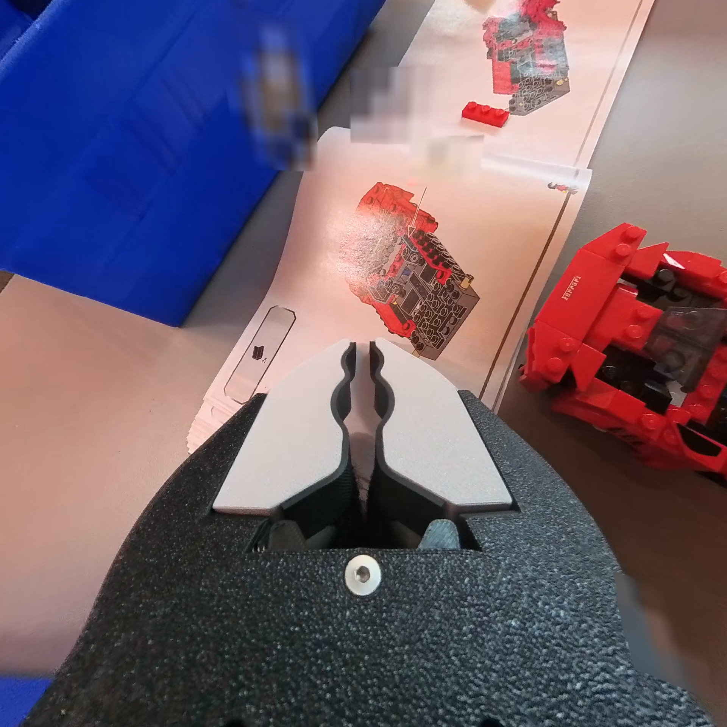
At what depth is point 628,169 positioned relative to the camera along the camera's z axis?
0.147 metres

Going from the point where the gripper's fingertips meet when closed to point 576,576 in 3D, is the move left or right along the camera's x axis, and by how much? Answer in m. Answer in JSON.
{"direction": "right", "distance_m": 0.037}

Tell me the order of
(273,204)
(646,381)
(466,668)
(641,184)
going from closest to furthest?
(466,668) → (646,381) → (641,184) → (273,204)

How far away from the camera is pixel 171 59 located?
0.371 feet

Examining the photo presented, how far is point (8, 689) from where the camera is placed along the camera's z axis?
123mm

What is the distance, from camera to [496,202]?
13.0 cm

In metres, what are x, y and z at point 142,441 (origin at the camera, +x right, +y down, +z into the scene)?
(-0.115, 0.041, 0.159)

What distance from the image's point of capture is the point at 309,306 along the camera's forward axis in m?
0.159

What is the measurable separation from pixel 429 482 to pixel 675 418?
90 millimetres

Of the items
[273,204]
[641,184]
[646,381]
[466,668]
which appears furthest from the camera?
[273,204]

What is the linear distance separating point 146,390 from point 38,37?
0.137 m

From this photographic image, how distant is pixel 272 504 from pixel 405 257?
0.119 m

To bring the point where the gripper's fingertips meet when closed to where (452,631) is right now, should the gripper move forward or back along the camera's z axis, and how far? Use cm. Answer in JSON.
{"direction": "back", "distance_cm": 10.1}

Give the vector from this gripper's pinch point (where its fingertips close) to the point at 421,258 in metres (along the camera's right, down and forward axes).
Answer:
(0.027, -0.040, -0.004)

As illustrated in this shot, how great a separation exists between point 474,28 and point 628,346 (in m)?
0.225

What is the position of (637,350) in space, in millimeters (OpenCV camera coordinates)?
(90, -4, 100)

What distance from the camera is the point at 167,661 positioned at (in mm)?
41

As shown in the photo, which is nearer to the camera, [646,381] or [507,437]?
[507,437]

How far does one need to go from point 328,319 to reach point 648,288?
12.7 centimetres

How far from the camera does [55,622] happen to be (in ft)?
0.465

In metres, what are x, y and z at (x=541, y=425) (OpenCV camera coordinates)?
(0.073, 0.025, 0.125)

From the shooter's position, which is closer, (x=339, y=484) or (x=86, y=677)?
(x=86, y=677)

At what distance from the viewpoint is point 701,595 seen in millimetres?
101

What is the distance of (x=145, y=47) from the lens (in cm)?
10.5

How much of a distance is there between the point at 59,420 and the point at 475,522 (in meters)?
0.226

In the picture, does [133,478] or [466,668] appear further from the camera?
[133,478]

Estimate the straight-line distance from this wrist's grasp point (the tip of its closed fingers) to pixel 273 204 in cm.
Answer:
11.2
